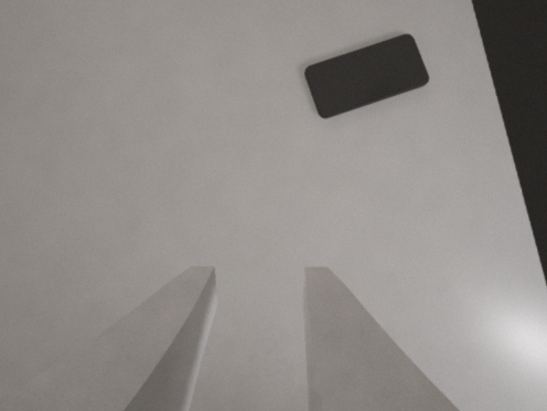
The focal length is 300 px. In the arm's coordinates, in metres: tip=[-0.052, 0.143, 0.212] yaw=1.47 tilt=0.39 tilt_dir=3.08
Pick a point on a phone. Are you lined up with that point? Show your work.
Phone: pixel (366, 75)
Going straight down, the gripper lands at: (283, 229)
Gap right in the picture ~ 0.102 m
Gap up in the picture ~ 0.186 m
Picture right, in the arm's axes = (cos(yaw), sin(yaw)) = (cos(1.47), sin(1.47)) = (0.101, 0.995)
Picture up, in the arm's axes = (-sin(yaw), cos(yaw)) = (-0.995, 0.101)
Move = gap right * picture right + gap up * picture up = 0.102 * (0.101, 0.995) + 0.186 * (-0.995, 0.101) = (-0.175, 0.120) m
New position = tip + move = (-0.052, 0.143) + (-0.175, 0.120) = (-0.227, 0.263) m
Length of the move = sqrt((-0.175)**2 + 0.120**2) = 0.212 m
Lined up (within 0.02 m)? 0.212 >= 0.02, so no
